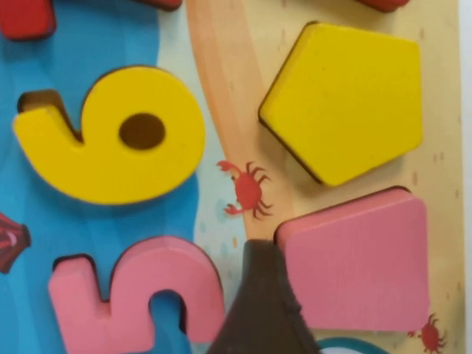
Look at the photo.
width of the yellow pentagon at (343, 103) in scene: 3 cm
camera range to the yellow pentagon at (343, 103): 11 cm
